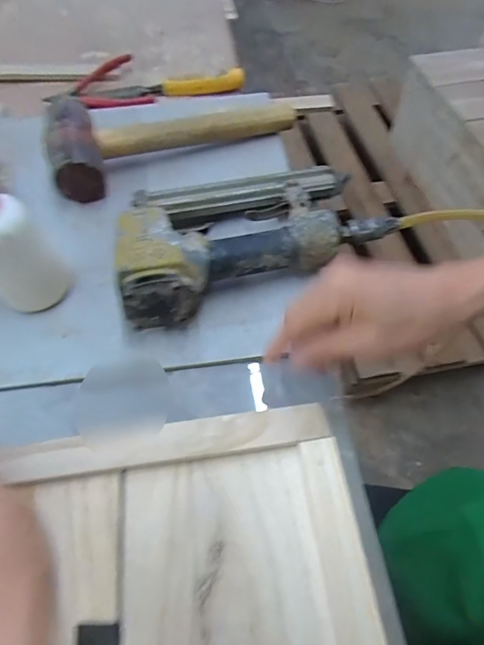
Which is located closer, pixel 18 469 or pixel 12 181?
pixel 18 469

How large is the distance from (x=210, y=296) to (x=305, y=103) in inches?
13.31

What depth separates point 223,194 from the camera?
0.418 meters

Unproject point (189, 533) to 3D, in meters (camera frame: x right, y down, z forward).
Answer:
(-0.035, 0.140, 0.274)

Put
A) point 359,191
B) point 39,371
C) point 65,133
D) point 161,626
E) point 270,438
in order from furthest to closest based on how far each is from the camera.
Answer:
point 359,191
point 65,133
point 39,371
point 270,438
point 161,626

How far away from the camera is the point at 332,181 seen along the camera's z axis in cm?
43.1

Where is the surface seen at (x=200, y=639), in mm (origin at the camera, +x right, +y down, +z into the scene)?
(-25, 188, 244)

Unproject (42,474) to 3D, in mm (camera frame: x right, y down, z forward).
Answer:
(-140, 107, 290)

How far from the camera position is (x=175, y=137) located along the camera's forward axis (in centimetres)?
46.8

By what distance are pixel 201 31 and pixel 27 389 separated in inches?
24.59

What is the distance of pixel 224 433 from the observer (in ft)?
0.991

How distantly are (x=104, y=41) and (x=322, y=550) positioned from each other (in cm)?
81.3

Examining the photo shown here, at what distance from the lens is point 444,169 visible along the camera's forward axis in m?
1.042

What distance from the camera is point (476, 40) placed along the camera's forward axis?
2087mm

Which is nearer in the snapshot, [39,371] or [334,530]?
[334,530]

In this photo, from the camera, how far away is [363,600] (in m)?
0.255

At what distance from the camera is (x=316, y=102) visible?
1.826 feet

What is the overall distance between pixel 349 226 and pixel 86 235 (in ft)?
0.868

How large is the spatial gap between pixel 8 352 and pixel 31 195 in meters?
0.195

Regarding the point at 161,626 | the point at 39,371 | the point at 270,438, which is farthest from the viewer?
the point at 39,371

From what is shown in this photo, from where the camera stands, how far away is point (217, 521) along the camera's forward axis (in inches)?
10.94

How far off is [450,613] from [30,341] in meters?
0.421

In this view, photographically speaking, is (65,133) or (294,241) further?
(65,133)
